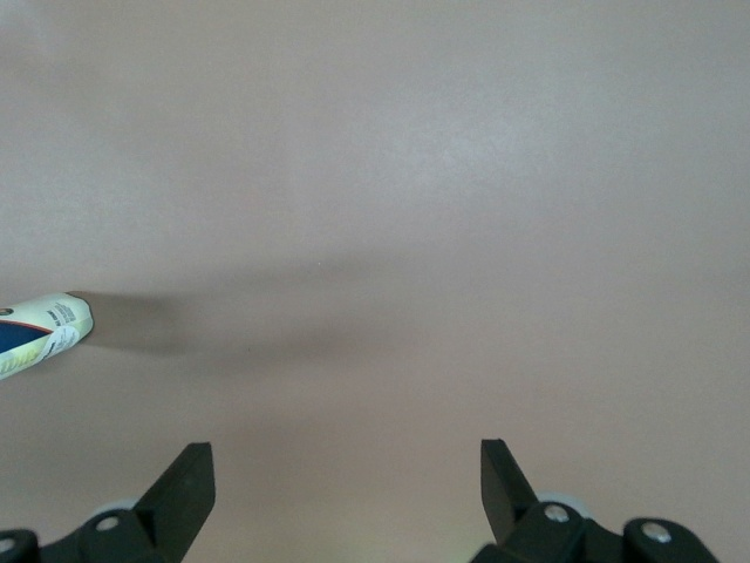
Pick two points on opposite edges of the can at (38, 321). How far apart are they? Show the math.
Real span ≈ 7.1 cm
Opposite edges: (33, 299), (48, 356)
Span in the image = √((48 - 33)² + (356 - 299)²) = 59 px
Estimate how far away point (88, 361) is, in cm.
62.8
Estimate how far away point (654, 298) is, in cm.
59.8
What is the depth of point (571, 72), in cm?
54.8
